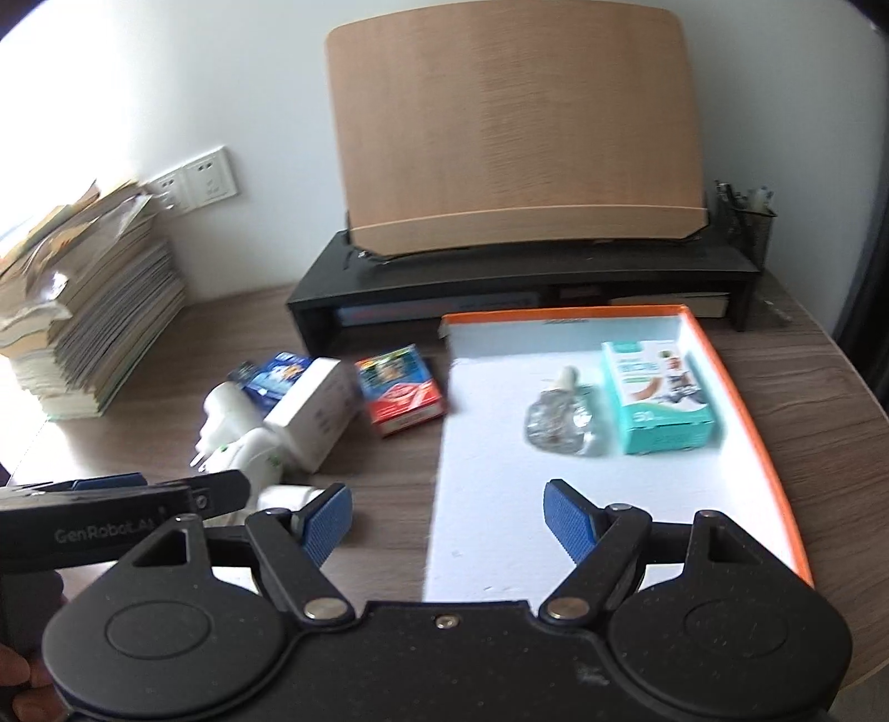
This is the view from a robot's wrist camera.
What's nearer the camera in this picture, the white box at x=314, y=411 or the black monitor stand?
The nearer one is the white box.
what depth is the orange-rimmed white tray at
Maybe 9.7 inches.
I want to know how far the orange-rimmed white tray at x=735, y=402 is from the white box at x=314, y=411.
My estimate is 12.6 inches.
distance camera the curved wooden board
I'd say 13.9 inches.
Teleop here, how wide is the red card box at x=399, y=395 so I can set the jaws?
2.4 inches
Quick one: the teal box at x=656, y=397 or the red card box at x=399, y=395, which is farther out from the camera?
The red card box is the more distant one.
